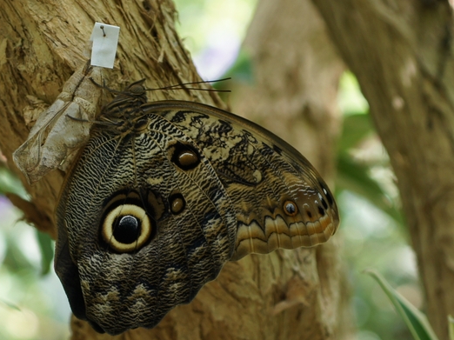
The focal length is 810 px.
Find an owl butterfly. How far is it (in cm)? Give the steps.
Pixel: (177, 208)
Edges: (55, 257), (303, 158)
Apparent size = √((303 − 55)² + (257 − 158)²) = 267 px
True size ≈ 8.2 cm
Depth = focal length × true size / apparent size = 810 × 8.2 / 267 = 24.9 cm
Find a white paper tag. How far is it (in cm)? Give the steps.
Pixel: (104, 44)
Edges: (102, 66), (106, 24)
Apparent size = √((106 − 102)² + (66 − 24)²) = 42 px
True size ≈ 1.2 cm
Depth = focal length × true size / apparent size = 810 × 1.2 / 42 = 23.1 cm
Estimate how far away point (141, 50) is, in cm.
25.5
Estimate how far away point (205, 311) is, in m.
0.283
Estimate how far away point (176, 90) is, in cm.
26.3
